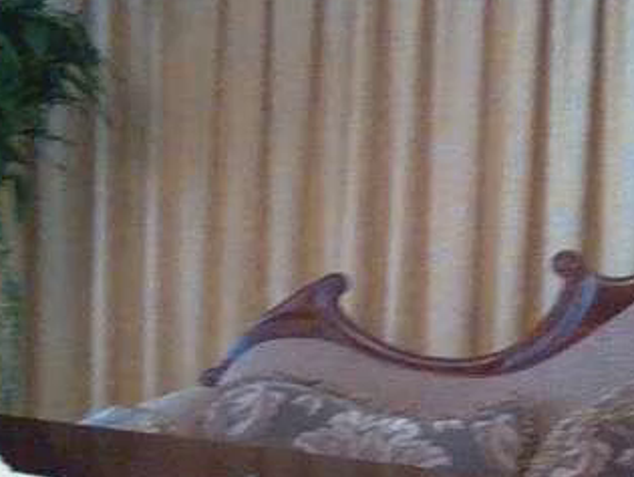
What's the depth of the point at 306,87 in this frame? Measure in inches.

about 99.9 in

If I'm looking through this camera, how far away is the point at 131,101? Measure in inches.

about 109.1 in

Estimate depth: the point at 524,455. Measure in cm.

about 153.6 cm

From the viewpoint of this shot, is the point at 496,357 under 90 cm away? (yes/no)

no

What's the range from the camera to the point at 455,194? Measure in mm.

about 2337 mm

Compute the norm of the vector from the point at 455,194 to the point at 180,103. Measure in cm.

about 97.9 cm

